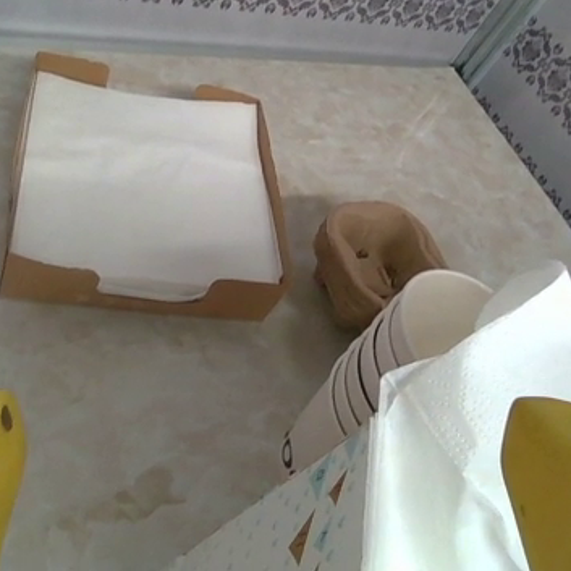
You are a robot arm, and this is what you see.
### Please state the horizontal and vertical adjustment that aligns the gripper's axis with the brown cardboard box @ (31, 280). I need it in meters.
Shift 0.158 m to the left and 0.171 m down.

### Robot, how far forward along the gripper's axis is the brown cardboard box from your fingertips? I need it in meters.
Something like 0.292 m.

